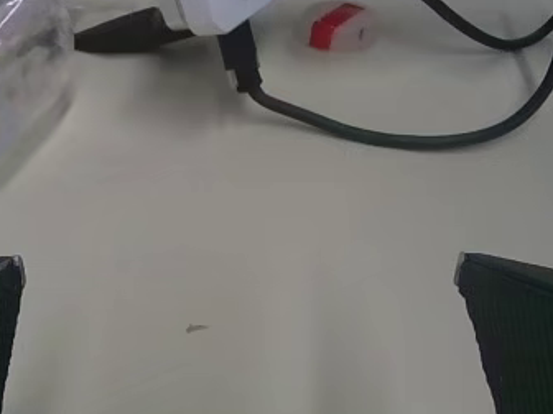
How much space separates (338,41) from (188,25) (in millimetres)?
107

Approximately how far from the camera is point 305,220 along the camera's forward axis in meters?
0.237

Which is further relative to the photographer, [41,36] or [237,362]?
[41,36]

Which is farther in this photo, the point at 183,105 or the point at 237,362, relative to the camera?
the point at 183,105

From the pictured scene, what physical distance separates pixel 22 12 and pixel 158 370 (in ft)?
0.523

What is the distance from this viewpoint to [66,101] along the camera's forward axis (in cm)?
29.3

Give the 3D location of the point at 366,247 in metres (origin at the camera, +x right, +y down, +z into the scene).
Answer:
(0.030, 0.014, 0.229)

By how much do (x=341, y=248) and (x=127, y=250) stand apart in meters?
0.073

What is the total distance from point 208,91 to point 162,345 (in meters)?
0.150

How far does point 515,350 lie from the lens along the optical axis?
3.61 inches

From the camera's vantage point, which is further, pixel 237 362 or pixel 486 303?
pixel 237 362

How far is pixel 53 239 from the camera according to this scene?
22.2cm

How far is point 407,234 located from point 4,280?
0.553 ft

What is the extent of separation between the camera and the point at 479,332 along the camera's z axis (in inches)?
4.04

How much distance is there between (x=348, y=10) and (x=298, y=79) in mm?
60

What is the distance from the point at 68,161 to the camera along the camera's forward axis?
25.8 centimetres

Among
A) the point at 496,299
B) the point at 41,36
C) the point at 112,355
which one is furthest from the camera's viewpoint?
the point at 41,36

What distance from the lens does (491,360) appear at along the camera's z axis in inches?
3.89

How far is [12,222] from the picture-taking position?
8.96 inches

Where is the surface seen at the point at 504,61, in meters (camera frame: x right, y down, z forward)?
(0.110, -0.071, 0.336)

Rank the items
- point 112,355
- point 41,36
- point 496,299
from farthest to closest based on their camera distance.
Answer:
1. point 41,36
2. point 112,355
3. point 496,299

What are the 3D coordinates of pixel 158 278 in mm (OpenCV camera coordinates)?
(-38, 24, 209)

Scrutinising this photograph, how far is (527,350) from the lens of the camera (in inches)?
3.50
